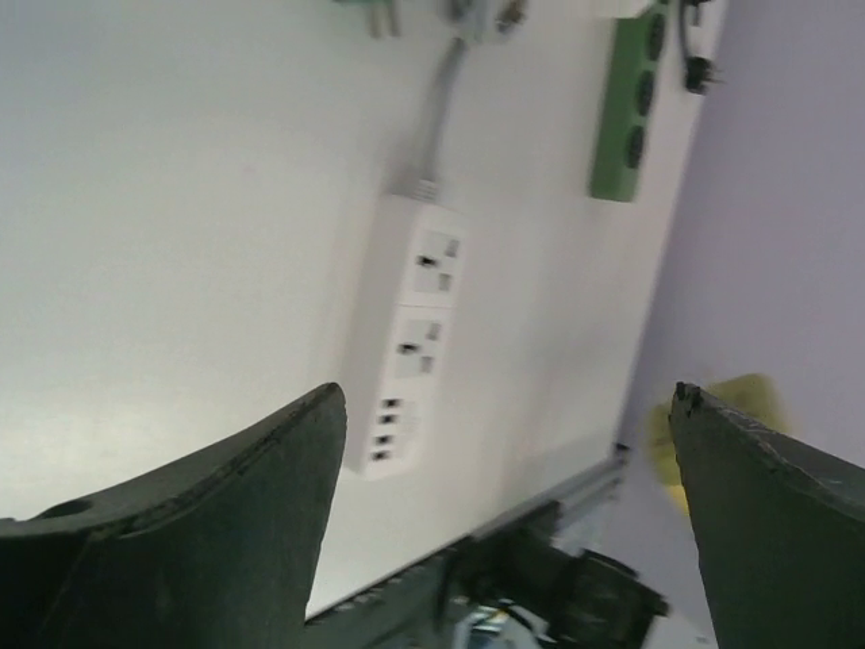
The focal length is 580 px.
How far must the arm move sideways so the gripper is aligned with the green power strip at pixel (639, 33)?
10.6 cm to the right.

State the lateral offset of the white power strip at pixel (412, 260) with respect to the gripper tips.
5.1 cm to the left.

From the fingertips, how far forward (along the gripper axis) is the green power strip at pixel (639, 33)?
40.2 cm.

